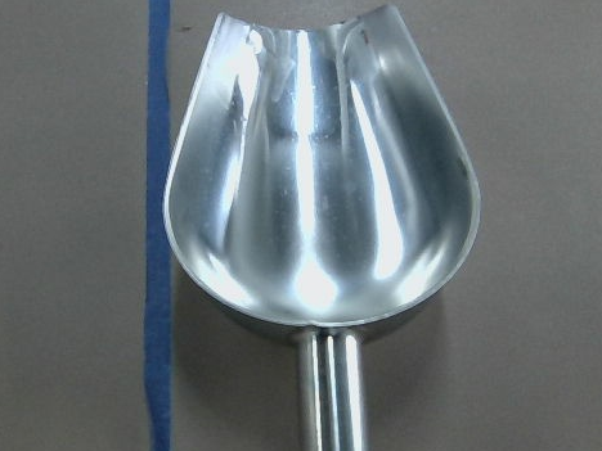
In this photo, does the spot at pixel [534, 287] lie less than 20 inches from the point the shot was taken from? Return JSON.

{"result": true}

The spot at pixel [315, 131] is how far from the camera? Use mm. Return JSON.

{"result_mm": 234}

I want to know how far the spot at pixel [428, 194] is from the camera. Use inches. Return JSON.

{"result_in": 8.3}

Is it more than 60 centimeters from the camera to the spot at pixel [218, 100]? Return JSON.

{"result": false}

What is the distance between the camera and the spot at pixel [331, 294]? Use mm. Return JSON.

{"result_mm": 205}

